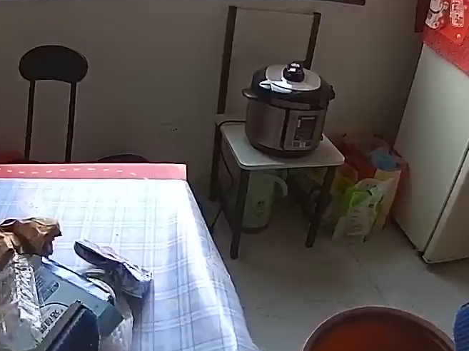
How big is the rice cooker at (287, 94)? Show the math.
Physical span ~ 32.4 cm
Edge pixels: (271, 154), (297, 62)
Span in pixels = sqrt((297 - 271)**2 + (154 - 62)**2) = 96 px
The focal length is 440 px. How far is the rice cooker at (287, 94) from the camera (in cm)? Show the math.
Distance from the camera = focal length * physical span / span in pixels = 440 * 32.4 / 96 = 148.5 cm
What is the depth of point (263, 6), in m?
1.56
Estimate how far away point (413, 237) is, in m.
1.85
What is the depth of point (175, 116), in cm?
170.1
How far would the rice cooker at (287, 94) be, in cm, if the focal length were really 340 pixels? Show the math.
Distance from the camera = focal length * physical span / span in pixels = 340 * 32.4 / 96 = 114.8 cm
